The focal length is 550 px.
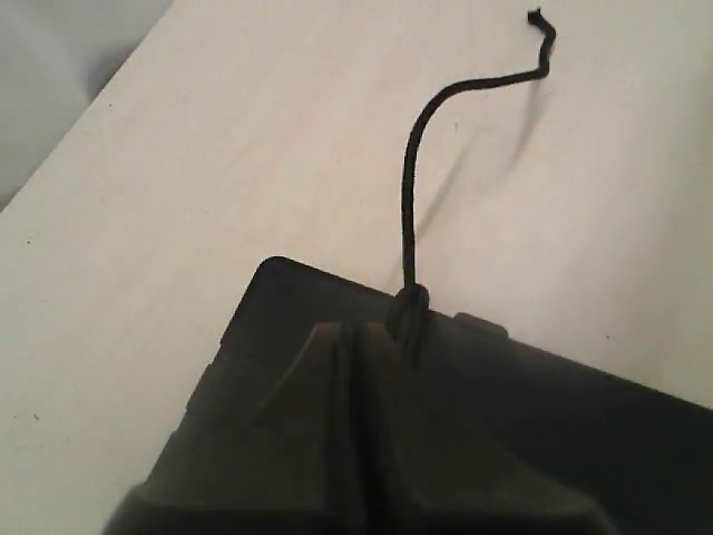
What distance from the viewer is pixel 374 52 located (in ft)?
1.60

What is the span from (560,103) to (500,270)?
151 millimetres

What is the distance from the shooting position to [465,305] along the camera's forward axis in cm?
37.0

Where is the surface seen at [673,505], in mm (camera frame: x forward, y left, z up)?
(256, -148, -122)

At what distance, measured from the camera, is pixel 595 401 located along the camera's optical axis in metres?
0.28

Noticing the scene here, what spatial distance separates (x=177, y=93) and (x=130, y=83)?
53mm

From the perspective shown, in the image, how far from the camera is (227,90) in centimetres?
49.4

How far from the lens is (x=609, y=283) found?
362mm

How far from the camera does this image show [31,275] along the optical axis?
43.4cm

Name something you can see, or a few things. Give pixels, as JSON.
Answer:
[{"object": "cord", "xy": [410, 188]}]

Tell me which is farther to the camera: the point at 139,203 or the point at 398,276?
the point at 139,203

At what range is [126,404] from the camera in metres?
0.38

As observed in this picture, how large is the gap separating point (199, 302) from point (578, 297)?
0.863ft

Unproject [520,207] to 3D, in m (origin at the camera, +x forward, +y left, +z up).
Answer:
(0.397, -0.120, 0.025)

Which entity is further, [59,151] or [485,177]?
[59,151]

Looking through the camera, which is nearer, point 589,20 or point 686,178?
point 686,178

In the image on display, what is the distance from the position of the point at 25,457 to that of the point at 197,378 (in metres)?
0.12

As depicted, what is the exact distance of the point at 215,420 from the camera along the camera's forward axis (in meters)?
0.30
